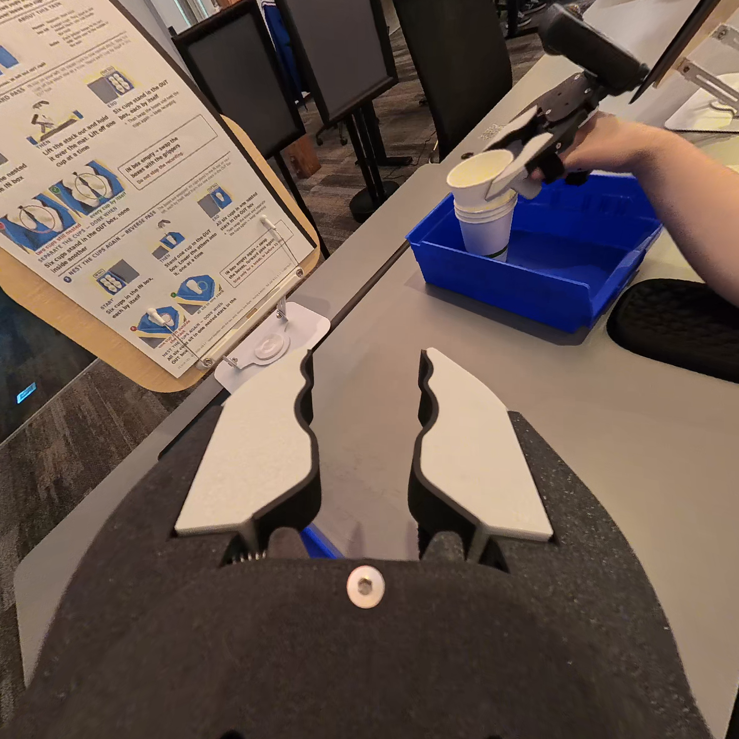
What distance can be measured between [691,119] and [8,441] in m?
3.62

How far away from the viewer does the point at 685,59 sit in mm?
601

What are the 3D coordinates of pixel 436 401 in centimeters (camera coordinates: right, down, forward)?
(2.1, 1.0, 9.6)

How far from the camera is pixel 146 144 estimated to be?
372 mm

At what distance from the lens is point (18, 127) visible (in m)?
0.32

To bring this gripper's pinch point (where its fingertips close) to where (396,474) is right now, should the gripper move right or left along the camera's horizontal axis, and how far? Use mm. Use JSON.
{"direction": "right", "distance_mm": 36}

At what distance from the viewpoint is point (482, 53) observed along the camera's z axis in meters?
1.10

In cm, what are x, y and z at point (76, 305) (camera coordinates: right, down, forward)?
(-33.9, -7.4, 35.9)

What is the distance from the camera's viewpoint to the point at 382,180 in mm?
2431

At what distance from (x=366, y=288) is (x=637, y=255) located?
1.398ft

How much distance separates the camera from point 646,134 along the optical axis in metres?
0.35

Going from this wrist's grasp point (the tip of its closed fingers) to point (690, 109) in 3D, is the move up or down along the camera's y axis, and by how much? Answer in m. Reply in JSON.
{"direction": "up", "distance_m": 0.548}

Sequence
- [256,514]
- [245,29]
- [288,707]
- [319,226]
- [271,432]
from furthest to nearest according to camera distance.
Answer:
[319,226] > [245,29] > [271,432] > [256,514] > [288,707]

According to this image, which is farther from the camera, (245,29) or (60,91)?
(245,29)

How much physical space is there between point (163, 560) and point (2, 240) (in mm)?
463

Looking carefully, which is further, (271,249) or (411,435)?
(271,249)

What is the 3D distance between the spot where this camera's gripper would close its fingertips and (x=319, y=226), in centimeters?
248.2

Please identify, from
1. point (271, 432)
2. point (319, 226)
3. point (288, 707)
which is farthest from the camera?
point (319, 226)

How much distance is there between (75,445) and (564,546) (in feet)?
8.39

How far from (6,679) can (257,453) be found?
6.847ft

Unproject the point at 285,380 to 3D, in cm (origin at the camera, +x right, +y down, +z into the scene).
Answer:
(-2.8, 0.4, 10.4)

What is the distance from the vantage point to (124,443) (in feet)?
5.59

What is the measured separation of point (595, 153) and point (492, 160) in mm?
122

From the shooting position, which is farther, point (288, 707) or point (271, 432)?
point (271, 432)

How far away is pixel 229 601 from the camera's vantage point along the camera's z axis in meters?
0.05

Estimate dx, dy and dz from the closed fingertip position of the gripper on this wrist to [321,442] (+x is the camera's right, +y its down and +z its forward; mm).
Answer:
(-72, 117, 321)

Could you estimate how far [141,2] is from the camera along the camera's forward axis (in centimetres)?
271.8
